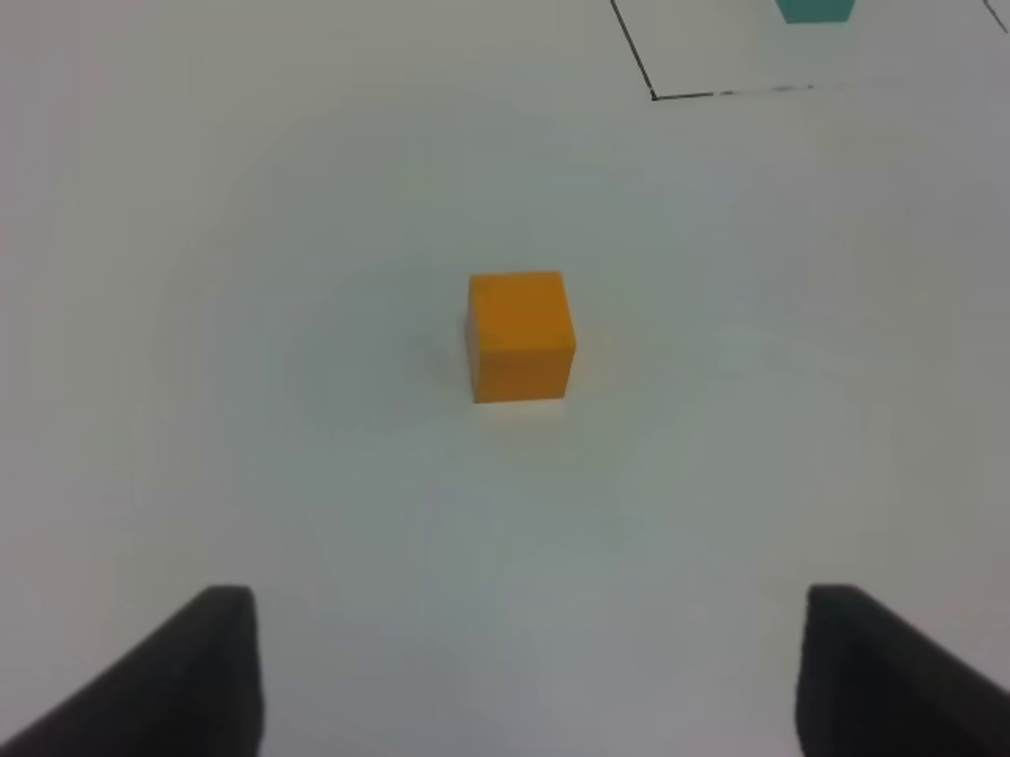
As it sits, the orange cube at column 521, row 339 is 1.7 inches tall.
